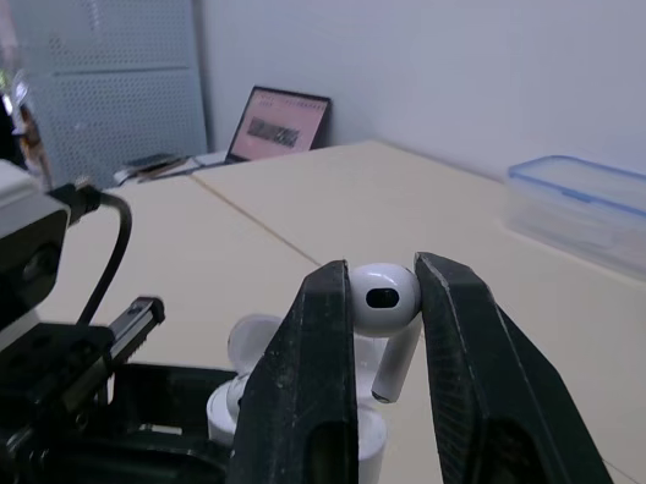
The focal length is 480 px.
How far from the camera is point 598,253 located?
496 mm

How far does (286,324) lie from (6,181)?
4.22 inches

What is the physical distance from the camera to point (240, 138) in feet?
4.254

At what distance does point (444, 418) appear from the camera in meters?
0.072

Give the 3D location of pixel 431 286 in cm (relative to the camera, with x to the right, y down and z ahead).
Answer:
(2.0, 0.8, 8.7)

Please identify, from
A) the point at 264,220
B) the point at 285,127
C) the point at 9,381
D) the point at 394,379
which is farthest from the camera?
the point at 285,127

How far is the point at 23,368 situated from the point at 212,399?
5.7cm

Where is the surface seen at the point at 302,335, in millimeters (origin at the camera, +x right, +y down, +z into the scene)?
(-3, 14, 71)

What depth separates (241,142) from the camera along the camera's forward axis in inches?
50.71

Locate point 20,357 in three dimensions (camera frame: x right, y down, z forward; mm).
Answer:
(-91, 35, 148)

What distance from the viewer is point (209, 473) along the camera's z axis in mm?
127

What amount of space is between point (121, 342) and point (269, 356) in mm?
124

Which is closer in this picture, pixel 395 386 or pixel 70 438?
pixel 395 386

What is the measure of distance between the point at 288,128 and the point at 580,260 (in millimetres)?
782

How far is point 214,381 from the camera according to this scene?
166mm

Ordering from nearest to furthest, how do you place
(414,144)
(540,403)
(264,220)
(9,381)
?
1. (540,403)
2. (9,381)
3. (264,220)
4. (414,144)

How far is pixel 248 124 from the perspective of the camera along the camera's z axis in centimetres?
127.3

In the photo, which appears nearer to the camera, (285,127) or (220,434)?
(220,434)

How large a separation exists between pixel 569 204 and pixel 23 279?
0.505 m

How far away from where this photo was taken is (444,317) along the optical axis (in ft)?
0.247

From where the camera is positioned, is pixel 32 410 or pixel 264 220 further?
pixel 264 220

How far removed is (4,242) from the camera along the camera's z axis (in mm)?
128

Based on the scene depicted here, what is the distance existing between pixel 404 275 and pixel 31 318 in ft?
0.431
